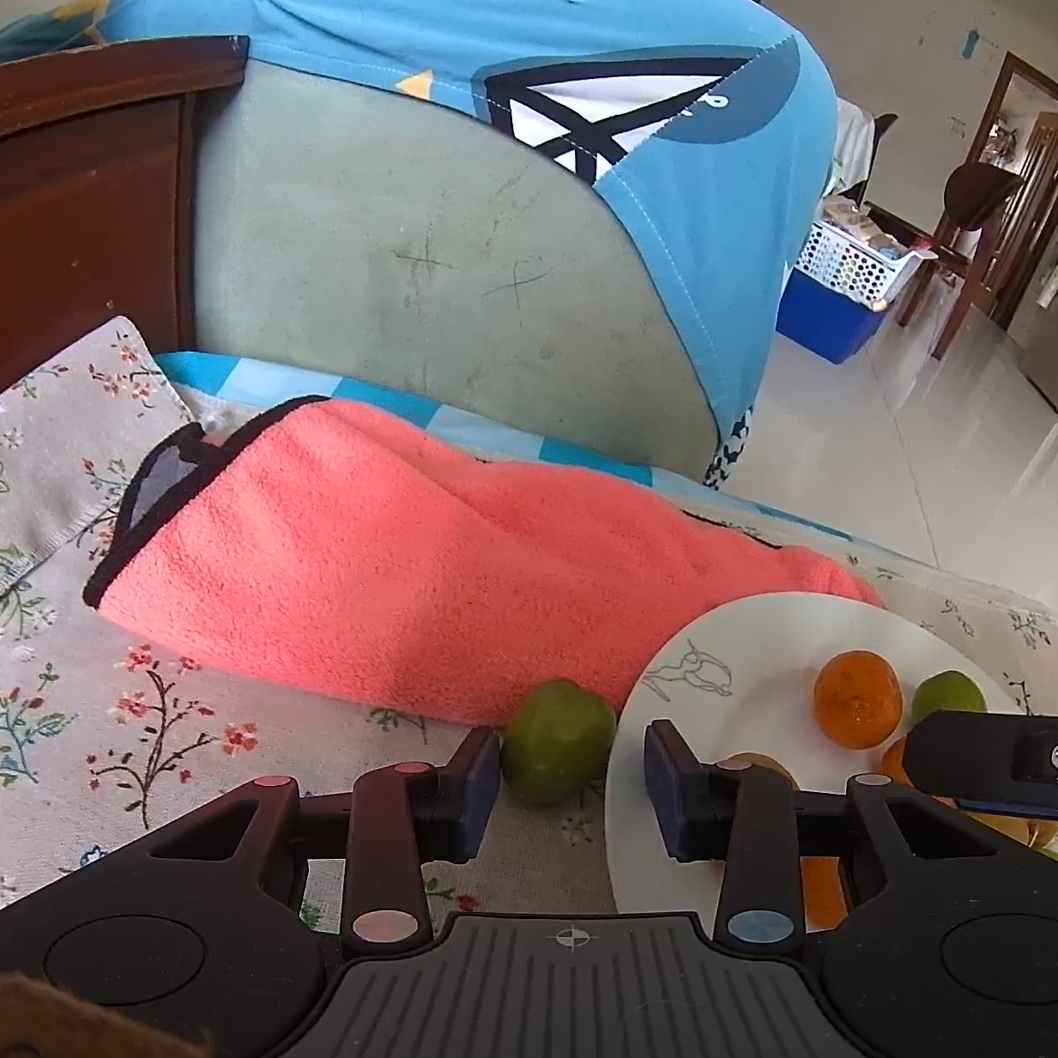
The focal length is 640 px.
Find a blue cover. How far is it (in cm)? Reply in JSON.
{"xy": [703, 221], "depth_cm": 23.8}
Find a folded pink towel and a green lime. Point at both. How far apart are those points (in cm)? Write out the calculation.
Folded pink towel: at (402, 558), depth ≈ 18.9 cm
Green lime: at (558, 751), depth ≈ 16.1 cm
Offset in the image plane ≈ 7.0 cm
Depth offset = 18.9 − 16.1 = 2.8 cm
Straight-line distance = √(offset in the image plane² + depth offset²) = √(7.0² + 2.8²) = 7.5 cm
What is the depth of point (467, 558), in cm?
19.5
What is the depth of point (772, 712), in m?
0.202
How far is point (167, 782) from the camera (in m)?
0.141
